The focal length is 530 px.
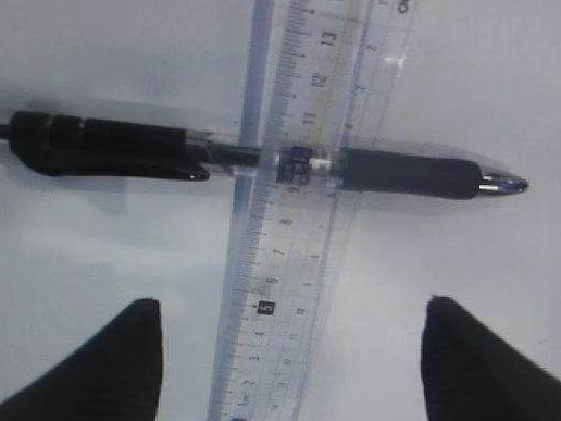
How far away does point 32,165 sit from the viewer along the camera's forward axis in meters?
0.14

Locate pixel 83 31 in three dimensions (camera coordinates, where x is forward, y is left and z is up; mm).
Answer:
(132, 49, 44)

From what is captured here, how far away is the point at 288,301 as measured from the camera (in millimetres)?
164

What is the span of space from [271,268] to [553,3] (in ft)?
0.34

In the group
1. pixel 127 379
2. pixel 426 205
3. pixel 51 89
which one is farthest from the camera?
pixel 426 205

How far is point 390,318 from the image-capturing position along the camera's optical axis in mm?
173

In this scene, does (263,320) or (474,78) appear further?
(263,320)

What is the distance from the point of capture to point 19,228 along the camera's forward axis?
5.92 inches

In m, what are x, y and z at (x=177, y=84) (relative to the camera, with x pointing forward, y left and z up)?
(0.139, 0.027, 0.033)

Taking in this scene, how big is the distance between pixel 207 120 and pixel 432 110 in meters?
0.06

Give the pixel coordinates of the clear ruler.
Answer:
(294,224)

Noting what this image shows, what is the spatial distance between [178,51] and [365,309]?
0.10 m

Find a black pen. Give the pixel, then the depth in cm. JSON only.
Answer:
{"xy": [239, 156], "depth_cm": 14.2}

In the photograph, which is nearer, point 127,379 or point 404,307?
point 127,379

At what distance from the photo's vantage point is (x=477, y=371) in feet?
0.30

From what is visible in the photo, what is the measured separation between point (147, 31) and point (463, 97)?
86mm

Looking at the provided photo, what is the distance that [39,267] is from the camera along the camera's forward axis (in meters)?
0.15

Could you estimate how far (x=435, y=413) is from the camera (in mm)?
113

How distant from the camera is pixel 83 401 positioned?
0.08 metres
